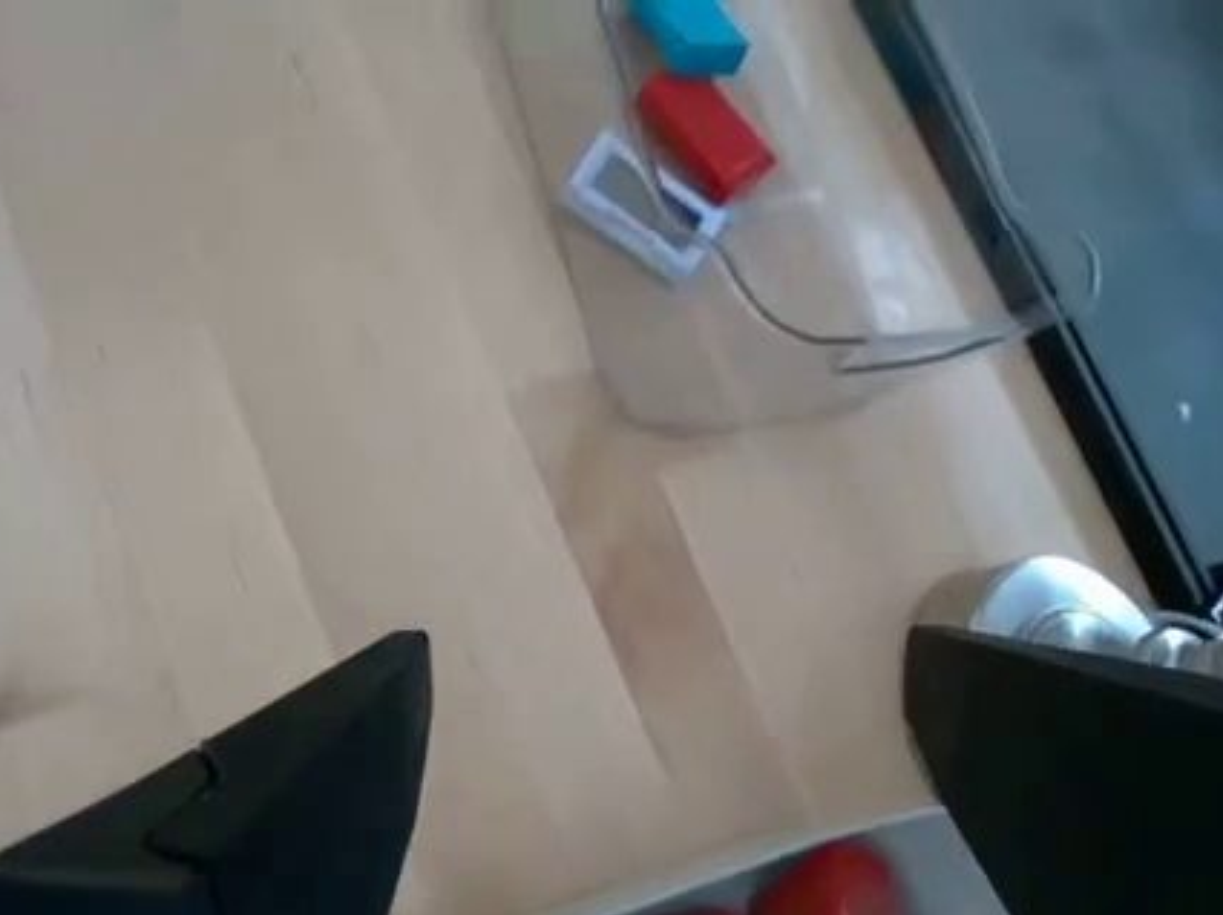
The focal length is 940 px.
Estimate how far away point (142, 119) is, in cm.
32.9
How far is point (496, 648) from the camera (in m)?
0.325
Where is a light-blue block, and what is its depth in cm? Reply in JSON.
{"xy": [706, 53], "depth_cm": 40.4}
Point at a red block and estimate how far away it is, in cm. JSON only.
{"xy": [706, 133], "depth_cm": 40.9}
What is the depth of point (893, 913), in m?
0.293
